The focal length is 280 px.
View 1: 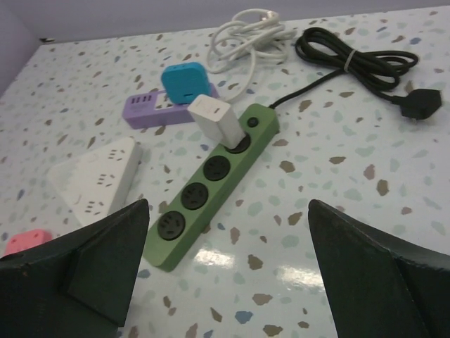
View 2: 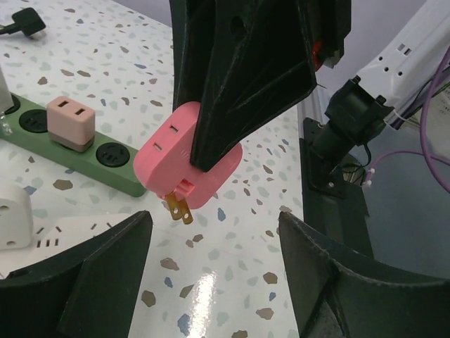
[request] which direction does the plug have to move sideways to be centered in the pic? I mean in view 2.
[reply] right
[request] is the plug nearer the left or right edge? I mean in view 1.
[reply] right
